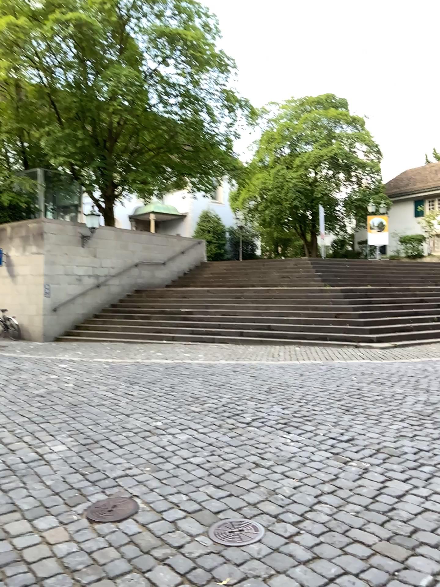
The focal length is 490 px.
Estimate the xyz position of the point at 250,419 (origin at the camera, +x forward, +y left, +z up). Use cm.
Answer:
(474, -28, -124)

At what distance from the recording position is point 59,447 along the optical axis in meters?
4.01

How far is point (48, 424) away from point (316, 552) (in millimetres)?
3080

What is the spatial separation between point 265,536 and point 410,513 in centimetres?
85

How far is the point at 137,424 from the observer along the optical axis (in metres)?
4.62

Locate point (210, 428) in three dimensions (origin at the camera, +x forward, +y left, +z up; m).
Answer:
(4.48, 0.09, -1.25)

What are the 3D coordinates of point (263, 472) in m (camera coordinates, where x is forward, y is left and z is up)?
(3.42, -0.30, -1.26)

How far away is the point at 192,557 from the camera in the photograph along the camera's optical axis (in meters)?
2.39

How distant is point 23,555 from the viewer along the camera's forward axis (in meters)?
2.46

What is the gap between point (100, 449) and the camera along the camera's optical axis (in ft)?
13.0

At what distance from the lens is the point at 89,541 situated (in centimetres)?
257

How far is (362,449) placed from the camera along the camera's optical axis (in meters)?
3.81

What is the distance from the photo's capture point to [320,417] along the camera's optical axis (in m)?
4.72

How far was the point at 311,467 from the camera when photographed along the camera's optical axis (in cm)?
348
